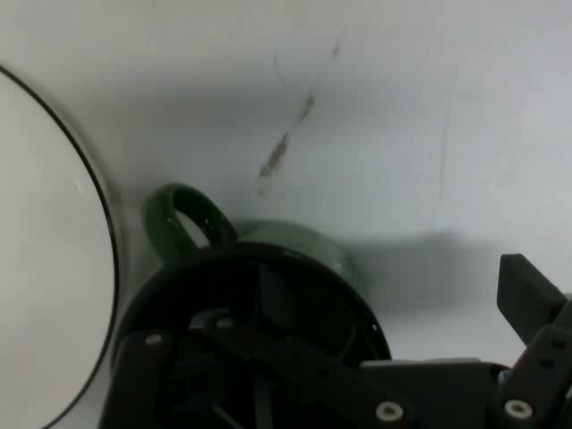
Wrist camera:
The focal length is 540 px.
Input: Report the depth value at point (367,317). Measure in centimetres. No need to be exact.
Output: Around 16 cm.
Input: Give me the depth of point (272,178). Measure in centimetres. No need to be exact.
Output: Around 23 cm.
Input: Would you say point (397,273) sits under 10 cm away from the camera? Write 1 for yes and 0 for no.
Output: 0
Input: Say the depth of point (541,133). Measure in centimetres. No need to be exact.
Output: Around 22 cm.
